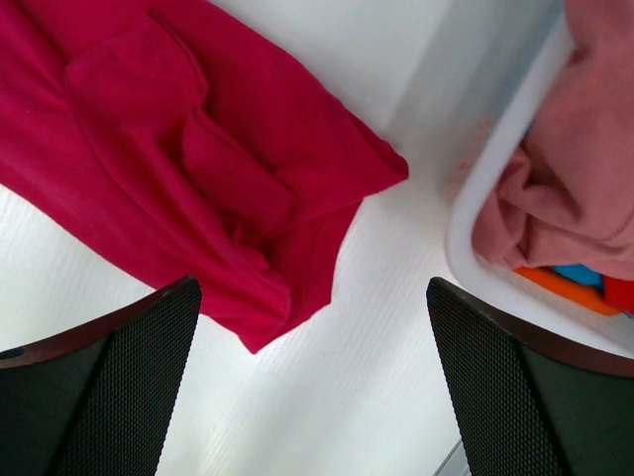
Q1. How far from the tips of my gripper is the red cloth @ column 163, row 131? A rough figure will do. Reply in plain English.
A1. My estimate: 17 centimeters.

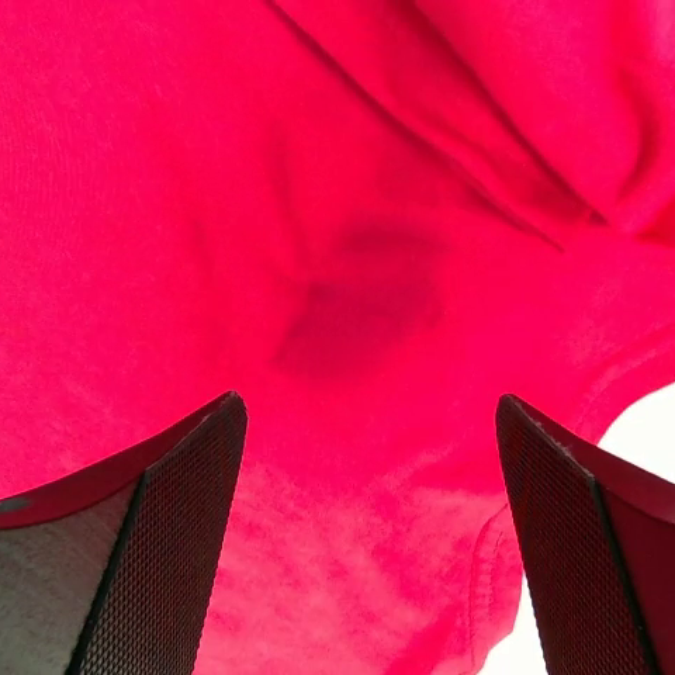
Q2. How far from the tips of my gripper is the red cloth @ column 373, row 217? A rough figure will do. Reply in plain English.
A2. My estimate: 5 centimeters.

